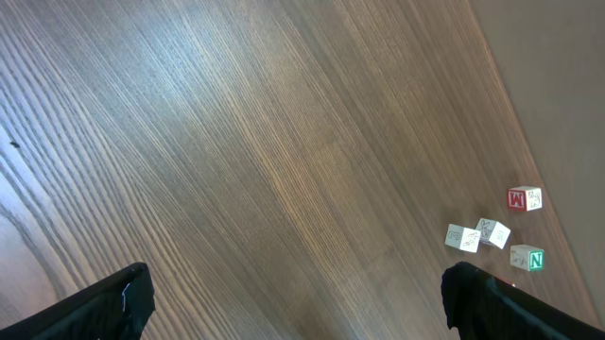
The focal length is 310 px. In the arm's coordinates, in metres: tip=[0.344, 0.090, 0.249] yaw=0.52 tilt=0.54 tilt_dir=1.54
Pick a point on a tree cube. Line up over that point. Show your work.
Tree cube: at (463, 236)
Where the gripper would land: (233, 199)
Gap right in the picture ≈ 0.299 m
Gap up in the picture ≈ -0.054 m
Picture right, in the arm's axes = (cos(yaw), sin(yaw)) = (cos(0.52), sin(0.52)) = (0.868, 0.497)
Picture up, in the arm's axes = (-sin(yaw), cos(yaw)) = (-0.497, 0.868)
Move = gap right · picture right + gap up · picture up = 0.299 · (0.868, 0.497) + (-0.054) · (-0.497, 0.868) = (0.286, 0.102) m
New position = tip + move = (0.344, 0.090) + (0.286, 0.102) = (0.630, 0.192) m
Distance to move = √(0.286² + 0.102²) = 0.304 m
Lined up before the move (within 0.02 m)? 0.304 ≥ 0.02, so no
